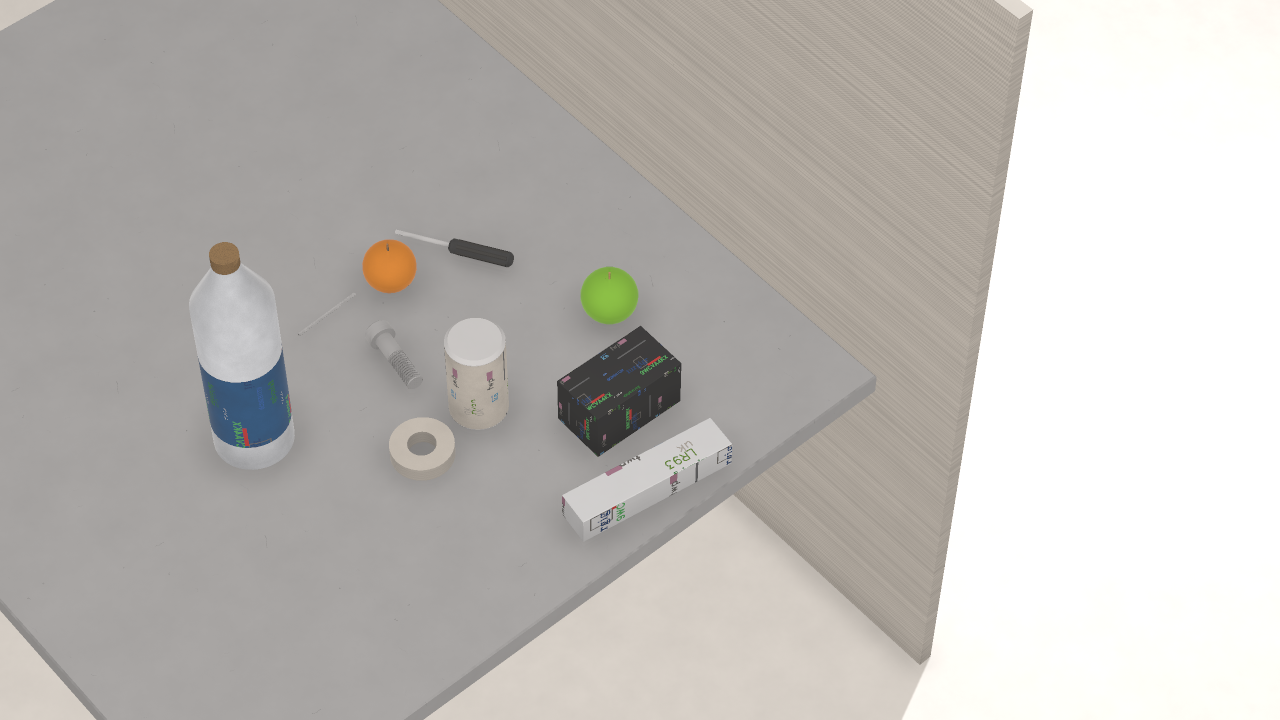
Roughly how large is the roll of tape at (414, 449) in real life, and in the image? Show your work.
Physical size ~ 6.9 cm
Endpoints: (390, 451), (454, 446)
Size in pixels = sqrt((454 - 390)**2 + (451 - 446)**2) = 64 px
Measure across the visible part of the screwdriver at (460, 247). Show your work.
Physical size ~ 14.4 cm
Endpoints: (395, 231), (513, 260)
Size in pixels = sqrt((513 - 395)**2 + (260 - 231)**2) = 122 px
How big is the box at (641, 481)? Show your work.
Physical size ~ 19.6 cm
Endpoints: (568, 520), (726, 437)
Size in pixels = sqrt((726 - 568)**2 + (520 - 437)**2) = 178 px
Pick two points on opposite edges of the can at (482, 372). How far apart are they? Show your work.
Physical size ~ 6.4 cm
Endpoints: (446, 375), (506, 371)
Size in pixels = sqrt((506 - 446)**2 + (375 - 371)**2) = 60 px
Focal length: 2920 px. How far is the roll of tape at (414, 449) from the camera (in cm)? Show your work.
Depth = focal length * physical size / size in pixels = 2920 * 6.9 / 64 = 314.8 cm
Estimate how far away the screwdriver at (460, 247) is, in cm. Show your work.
Depth = focal length * physical size / size in pixels = 2920 * 14.4 / 122 = 344.7 cm
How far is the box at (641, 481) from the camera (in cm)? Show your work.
Depth = focal length * physical size / size in pixels = 2920 * 19.6 / 178 = 321.5 cm
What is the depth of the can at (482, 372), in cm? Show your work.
Depth = focal length * physical size / size in pixels = 2920 * 6.4 / 60 = 311.5 cm
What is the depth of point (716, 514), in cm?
402.2
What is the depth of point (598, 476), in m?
3.10
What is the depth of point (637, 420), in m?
3.17
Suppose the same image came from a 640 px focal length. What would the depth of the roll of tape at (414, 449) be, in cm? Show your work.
Depth = focal length * physical size / size in pixels = 640 * 6.9 / 64 = 69.0 cm
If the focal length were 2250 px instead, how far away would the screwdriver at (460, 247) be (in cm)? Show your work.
Depth = focal length * physical size / size in pixels = 2250 * 14.4 / 122 = 265.6 cm
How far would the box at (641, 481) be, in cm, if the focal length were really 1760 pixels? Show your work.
Depth = focal length * physical size / size in pixels = 1760 * 19.6 / 178 = 193.8 cm
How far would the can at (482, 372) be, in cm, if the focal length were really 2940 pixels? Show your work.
Depth = focal length * physical size / size in pixels = 2940 * 6.4 / 60 = 313.6 cm
